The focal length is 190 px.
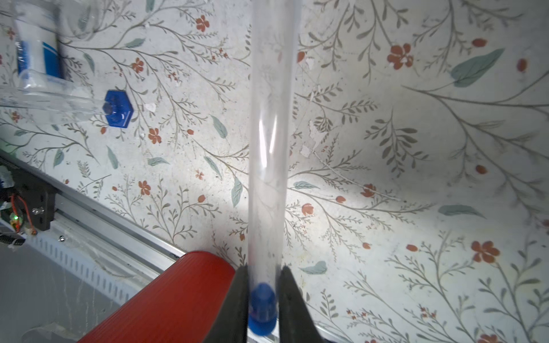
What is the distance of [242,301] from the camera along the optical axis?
2.78 inches

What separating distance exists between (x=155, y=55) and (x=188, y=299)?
0.23 m

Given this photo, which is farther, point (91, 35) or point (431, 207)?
point (91, 35)

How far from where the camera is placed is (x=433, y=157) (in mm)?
156

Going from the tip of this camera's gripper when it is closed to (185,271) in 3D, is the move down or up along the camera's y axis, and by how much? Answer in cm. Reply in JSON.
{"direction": "down", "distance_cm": 5.0}

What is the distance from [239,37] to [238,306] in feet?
0.65

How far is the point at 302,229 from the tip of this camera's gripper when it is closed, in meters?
0.11

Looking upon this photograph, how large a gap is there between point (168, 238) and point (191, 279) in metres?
0.07

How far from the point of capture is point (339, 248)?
0.612 feet

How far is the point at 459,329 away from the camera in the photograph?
0.555 ft

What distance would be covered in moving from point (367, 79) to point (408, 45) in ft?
0.11

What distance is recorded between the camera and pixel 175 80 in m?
0.21

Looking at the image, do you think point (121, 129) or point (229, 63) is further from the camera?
point (121, 129)

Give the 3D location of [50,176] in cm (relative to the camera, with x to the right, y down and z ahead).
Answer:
(-31.5, 1.3, 28.2)

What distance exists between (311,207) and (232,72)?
0.14 m

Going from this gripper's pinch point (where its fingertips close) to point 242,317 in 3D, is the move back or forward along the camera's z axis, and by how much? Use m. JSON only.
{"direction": "back", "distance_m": 0.029}

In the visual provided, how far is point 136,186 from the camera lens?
24.1 cm

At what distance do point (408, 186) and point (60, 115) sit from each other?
0.41 metres

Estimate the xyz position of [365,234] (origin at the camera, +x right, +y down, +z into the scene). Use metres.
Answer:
(0.094, 0.059, 0.178)

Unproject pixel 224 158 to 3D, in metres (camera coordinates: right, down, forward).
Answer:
(-0.043, -0.009, 0.204)

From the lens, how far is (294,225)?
195 millimetres

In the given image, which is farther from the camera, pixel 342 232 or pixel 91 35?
pixel 91 35

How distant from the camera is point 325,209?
18.5 centimetres

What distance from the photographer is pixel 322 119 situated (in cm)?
17.3

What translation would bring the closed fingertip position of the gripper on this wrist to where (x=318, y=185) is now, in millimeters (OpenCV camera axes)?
(51, -34, 89)
